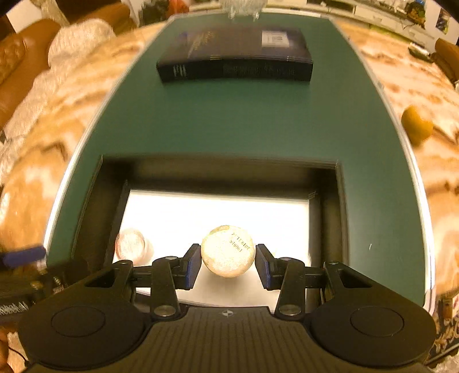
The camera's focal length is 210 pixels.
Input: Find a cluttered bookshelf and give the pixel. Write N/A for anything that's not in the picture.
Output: N/A
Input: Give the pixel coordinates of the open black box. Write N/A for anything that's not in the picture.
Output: (221,169)
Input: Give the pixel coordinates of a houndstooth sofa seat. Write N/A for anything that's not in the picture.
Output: N/A
